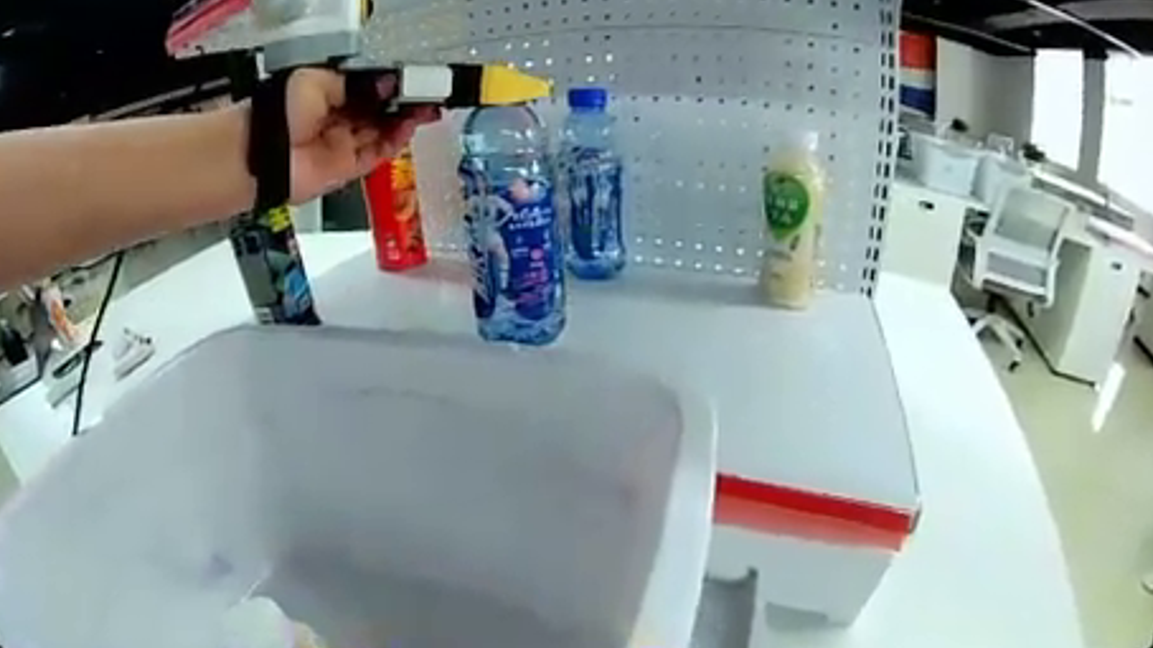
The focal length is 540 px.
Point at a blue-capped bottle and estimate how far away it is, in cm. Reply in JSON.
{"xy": [516, 263], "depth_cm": 36.4}
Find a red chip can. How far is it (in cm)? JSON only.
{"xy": [392, 186], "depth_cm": 60.2}
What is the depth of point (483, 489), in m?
0.364
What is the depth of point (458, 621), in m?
0.411
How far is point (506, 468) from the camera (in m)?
0.347
